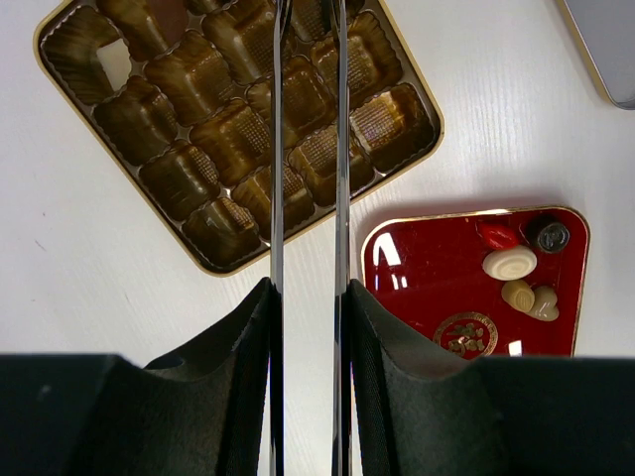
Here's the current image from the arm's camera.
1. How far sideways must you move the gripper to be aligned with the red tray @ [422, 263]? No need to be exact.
9 cm right, roughly.
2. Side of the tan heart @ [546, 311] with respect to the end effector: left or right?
Right!
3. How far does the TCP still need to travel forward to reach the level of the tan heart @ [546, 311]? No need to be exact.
7 cm.
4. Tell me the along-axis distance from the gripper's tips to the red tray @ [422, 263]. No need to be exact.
10 cm more.
